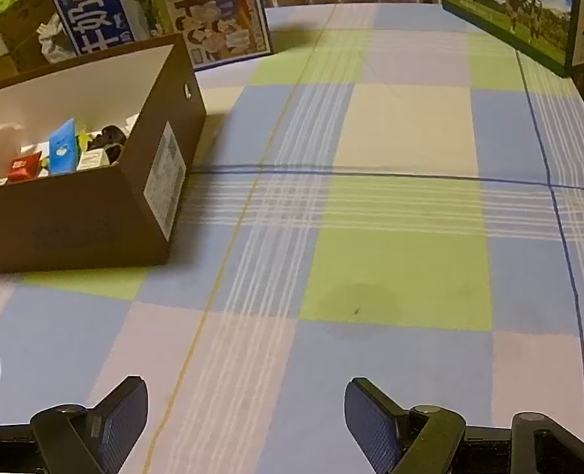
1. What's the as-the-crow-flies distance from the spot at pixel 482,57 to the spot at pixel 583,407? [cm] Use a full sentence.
A straight line from the spot at pixel 482,57 to the spot at pixel 583,407 would be 49.4 cm long.
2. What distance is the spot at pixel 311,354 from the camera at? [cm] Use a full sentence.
Along the camera's viewing axis, the spot at pixel 311,354 is 34.1 cm out.
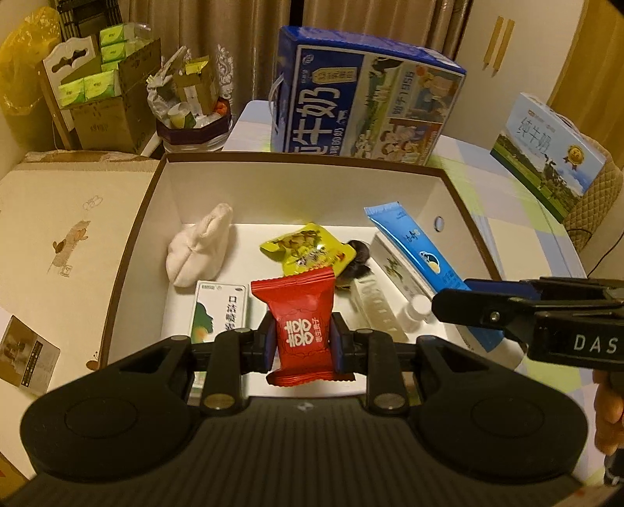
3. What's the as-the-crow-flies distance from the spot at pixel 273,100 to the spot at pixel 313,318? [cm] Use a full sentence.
A straight line from the spot at pixel 273,100 to the spot at pixel 313,318 would be 38.0 cm long.
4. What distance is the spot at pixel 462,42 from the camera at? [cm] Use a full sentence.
Along the camera's viewing axis, the spot at pixel 462,42 is 98.6 cm out.
